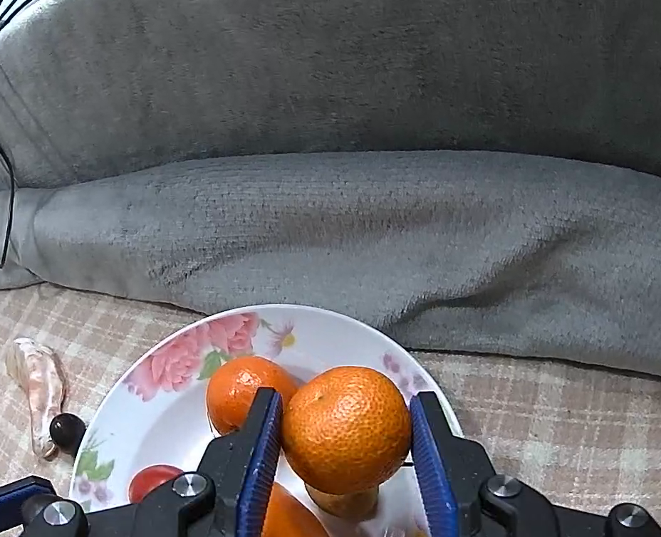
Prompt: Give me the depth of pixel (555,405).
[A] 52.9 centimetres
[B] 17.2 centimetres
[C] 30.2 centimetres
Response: B

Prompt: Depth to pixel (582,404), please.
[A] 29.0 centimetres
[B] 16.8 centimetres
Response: B

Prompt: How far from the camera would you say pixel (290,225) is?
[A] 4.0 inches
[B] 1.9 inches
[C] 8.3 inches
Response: C

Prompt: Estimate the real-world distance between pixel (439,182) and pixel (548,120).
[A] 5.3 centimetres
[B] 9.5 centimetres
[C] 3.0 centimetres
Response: A

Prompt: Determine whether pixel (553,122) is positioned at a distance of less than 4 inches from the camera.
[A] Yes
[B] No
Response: B

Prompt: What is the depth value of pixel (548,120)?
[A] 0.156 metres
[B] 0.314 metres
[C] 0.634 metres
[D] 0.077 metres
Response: A

